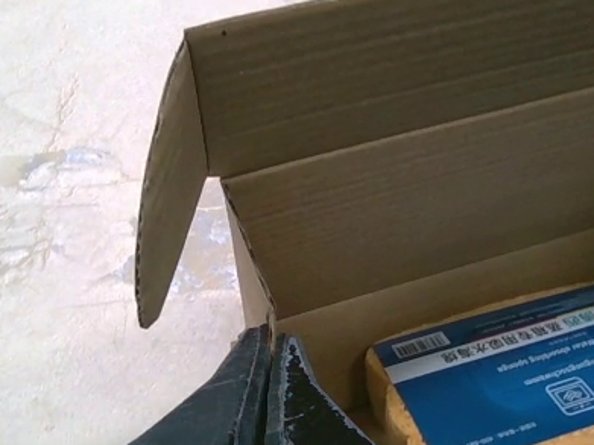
How far away from the viewer does point (x=50, y=345) sit, in centimetres? Tell me briefly. Answer: Close to 24.2 centimetres.
Please tell me the depth of point (x=289, y=307) as seen from the camera. Answer in centimetres. Answer in a sentence. Answer: Its depth is about 19.2 centimetres.
Using depth, how far is point (x=278, y=403) from point (x=126, y=295), in centimetres? Tell me briefly. Answer: Around 17.8 centimetres, point to point.
Compute the depth of point (x=61, y=204) in camera coordinates. Answer in centimetres. Answer in a sentence. Answer: It's about 28.8 centimetres away.
From this vantage point, how far off is point (x=167, y=26), in centimetres? Tell me briefly. Answer: About 38.2 centimetres.
what depth is point (x=126, y=295) at
Answer in centimetres. Tell me briefly. Answer: 26.0 centimetres or so.
